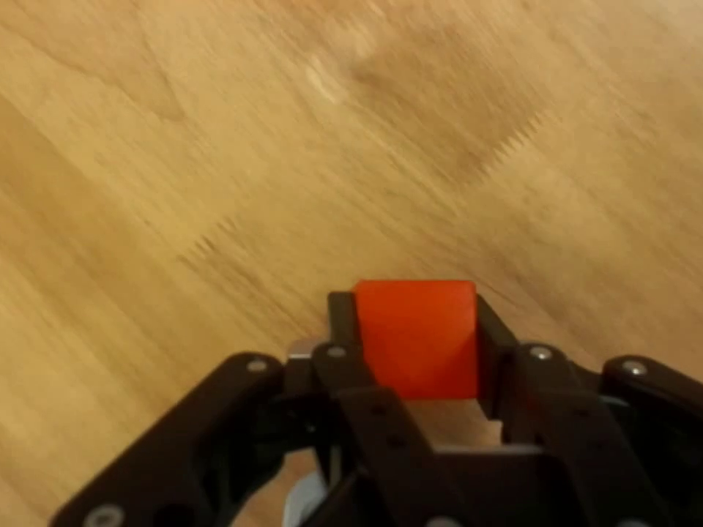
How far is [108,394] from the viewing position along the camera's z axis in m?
0.17

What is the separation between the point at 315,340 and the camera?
0.14 meters

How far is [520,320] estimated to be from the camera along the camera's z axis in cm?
18.8

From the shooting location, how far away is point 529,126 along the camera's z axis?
0.626ft

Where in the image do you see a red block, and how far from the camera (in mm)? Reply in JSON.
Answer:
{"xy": [422, 350], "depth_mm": 147}

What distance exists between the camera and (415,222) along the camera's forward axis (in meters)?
0.18

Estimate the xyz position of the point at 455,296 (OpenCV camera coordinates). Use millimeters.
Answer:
(29, 9, 151)

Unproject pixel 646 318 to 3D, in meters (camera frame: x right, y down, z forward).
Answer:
(0.100, 0.019, 0.192)

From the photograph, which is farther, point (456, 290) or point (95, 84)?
point (95, 84)

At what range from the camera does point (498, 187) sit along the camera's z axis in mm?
189

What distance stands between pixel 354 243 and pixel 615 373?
0.287ft

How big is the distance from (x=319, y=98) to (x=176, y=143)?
0.05 meters

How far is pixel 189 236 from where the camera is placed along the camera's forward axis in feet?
0.58

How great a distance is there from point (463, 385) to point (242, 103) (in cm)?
11.5

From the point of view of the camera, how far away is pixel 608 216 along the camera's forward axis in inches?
7.57

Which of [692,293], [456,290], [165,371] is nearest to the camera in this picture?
[456,290]

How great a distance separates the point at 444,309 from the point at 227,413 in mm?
71

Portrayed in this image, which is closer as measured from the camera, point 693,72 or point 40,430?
point 40,430
